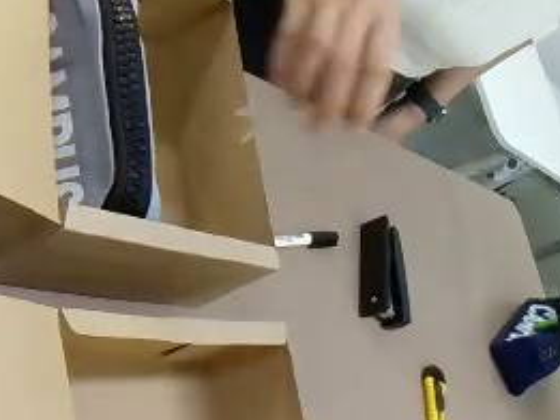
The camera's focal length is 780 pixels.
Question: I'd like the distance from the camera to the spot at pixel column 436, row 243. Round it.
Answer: 98 cm

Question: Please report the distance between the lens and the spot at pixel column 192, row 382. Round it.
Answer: 55 cm

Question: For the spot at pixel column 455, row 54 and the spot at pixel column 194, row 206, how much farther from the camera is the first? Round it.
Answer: 30 cm

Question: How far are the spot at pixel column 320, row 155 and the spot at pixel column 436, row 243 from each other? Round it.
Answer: 23 cm

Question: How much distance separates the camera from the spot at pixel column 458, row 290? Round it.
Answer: 97 cm

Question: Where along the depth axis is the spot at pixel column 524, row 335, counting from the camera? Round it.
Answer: 96 cm

